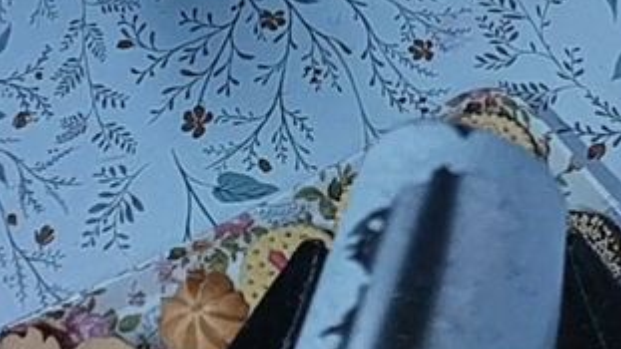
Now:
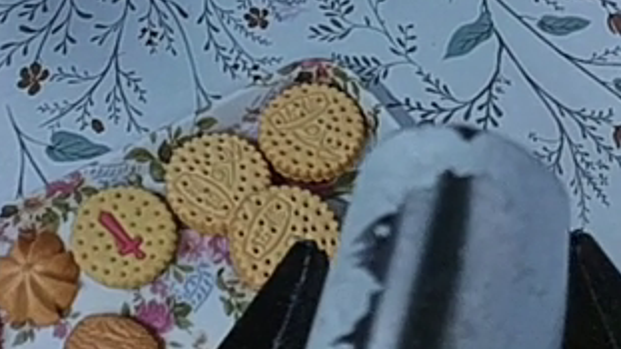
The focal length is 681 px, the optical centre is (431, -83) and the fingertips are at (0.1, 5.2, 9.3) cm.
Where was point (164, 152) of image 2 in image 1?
[334, 190]
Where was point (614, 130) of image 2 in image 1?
out of view
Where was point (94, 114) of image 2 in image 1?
[261, 154]
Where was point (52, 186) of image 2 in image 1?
[221, 227]
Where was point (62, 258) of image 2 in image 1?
[232, 298]
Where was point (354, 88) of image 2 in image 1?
[524, 116]
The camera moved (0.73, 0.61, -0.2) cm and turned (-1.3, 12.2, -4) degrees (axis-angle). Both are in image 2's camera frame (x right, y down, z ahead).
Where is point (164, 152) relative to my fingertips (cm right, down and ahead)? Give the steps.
Same point in image 1: (334, 190)
Lens distortion: too large to triangulate
Depth ≈ 28.0 cm
Right of the camera ≈ -12.1 cm
Down from the camera ≈ 10.6 cm
Offset = (right, down, depth) - fingertips = (-12.1, 10.6, 28.0) - (0.1, 5.2, 9.3) = (-12.2, 5.4, 18.7) cm
Is that point where the fingertips would close? no
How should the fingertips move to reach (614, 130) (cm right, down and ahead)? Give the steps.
Same point in image 1: out of view, so can't triangulate
Depth ≈ 32.4 cm
Right of the camera ≈ 9.2 cm
Down from the camera ≈ 10.7 cm
Offset = (right, down, depth) - fingertips = (9.2, 10.7, 32.4) - (0.1, 5.2, 9.3) = (9.1, 5.5, 23.1) cm
Is that point where the fingertips would close? no
